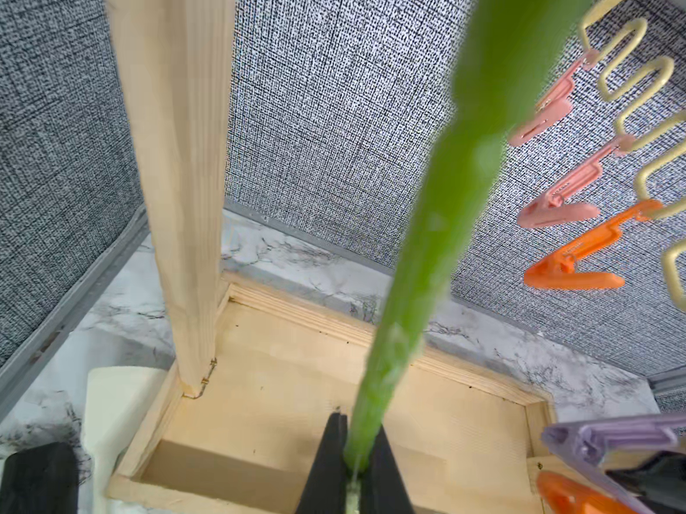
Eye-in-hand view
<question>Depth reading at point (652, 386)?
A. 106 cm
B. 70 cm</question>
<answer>B</answer>
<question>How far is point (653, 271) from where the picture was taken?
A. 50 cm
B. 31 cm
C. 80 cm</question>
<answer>A</answer>
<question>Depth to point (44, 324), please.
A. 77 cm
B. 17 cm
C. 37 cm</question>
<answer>C</answer>
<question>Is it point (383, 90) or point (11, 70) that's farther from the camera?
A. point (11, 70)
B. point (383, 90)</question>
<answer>B</answer>
